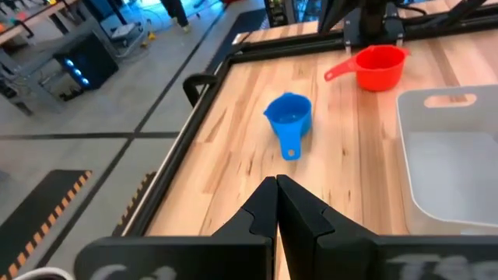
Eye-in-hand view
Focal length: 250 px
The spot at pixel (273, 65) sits 65.2 cm from the camera.
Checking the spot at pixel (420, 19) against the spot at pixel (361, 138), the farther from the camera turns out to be the spot at pixel (420, 19).
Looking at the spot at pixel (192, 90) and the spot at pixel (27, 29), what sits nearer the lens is the spot at pixel (192, 90).
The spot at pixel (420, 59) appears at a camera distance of 51.1 cm.
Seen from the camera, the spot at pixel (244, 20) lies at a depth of 319.2 cm.
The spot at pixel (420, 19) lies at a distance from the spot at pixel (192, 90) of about 56.7 cm.
